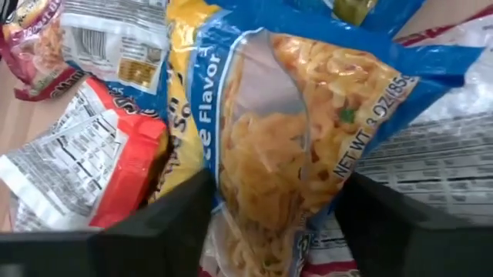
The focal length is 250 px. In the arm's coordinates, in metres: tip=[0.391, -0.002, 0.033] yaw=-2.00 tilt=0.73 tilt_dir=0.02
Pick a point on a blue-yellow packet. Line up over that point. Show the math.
Blue-yellow packet: pixel (269, 147)
Spot straight below the gripper: (269, 180)
Error right in the image ~ 0.012 m
Error up in the image ~ 0.005 m
Image right, in the arm's axes = (cos(yaw), sin(yaw)) = (cos(-2.00), sin(-2.00)) = (-0.416, -0.909)
Image up, in the arm's axes = (-sin(yaw), cos(yaw)) = (0.909, -0.416)
Move = error right * image right + error up * image up = 0.012 * (-0.416, -0.909) + 0.005 * (0.909, -0.416) = (0.000, -0.013) m
Target = tip + move = (0.391, -0.002) + (0.000, -0.013) = (0.391, -0.015) m
Length of the move = sqrt(0.000**2 + (-0.013)**2) = 0.013 m
Lined up to begin with (within 0.02 m)? 0.013 < 0.02, so yes
